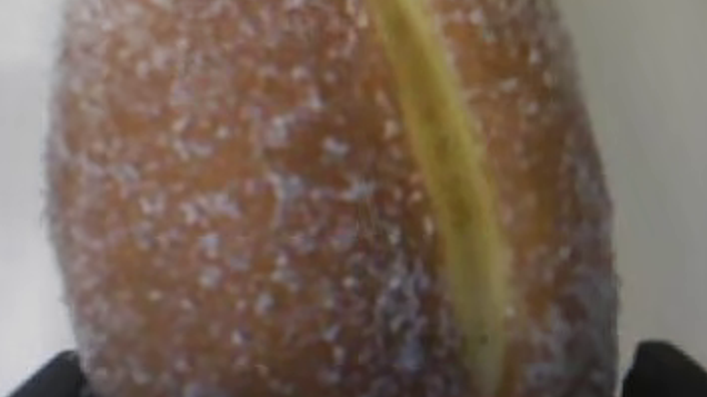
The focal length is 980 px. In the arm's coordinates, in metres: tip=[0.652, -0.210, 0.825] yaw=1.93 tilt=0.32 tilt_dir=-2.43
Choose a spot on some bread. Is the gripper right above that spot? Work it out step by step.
Bread: at (325, 187)
Going straight down, the gripper lands at: (356, 373)
Error right in the image ≈ -0.001 m
Error up in the image ≈ 0.027 m
Image right, in the arm's axes = (cos(yaw), sin(yaw)) = (cos(1.93), sin(1.93)) = (-0.352, 0.936)
Image up, in the arm's axes = (-sin(yaw), cos(yaw)) = (-0.936, -0.352)
Move = error right * image right + error up * image up = -0.001 * (-0.352, 0.936) + 0.027 * (-0.936, -0.352) = (-0.025, -0.010) m
New position = tip + move = (0.652, -0.210) + (-0.025, -0.010) = (0.627, -0.220) m
Length of the move = sqrt((-0.025)^2 + (-0.010)^2) = 0.027 m
Lined up (within 0.02 m)? 0.027 >= 0.02, so no
